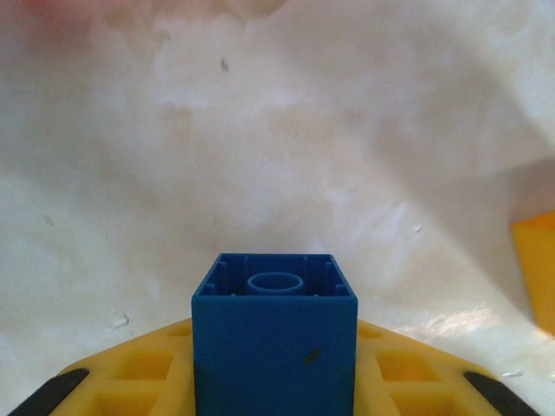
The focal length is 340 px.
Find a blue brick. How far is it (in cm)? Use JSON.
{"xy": [274, 315], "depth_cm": 6.6}
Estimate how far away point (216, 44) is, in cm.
11.1
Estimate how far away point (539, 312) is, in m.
0.112
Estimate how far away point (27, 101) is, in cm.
11.3
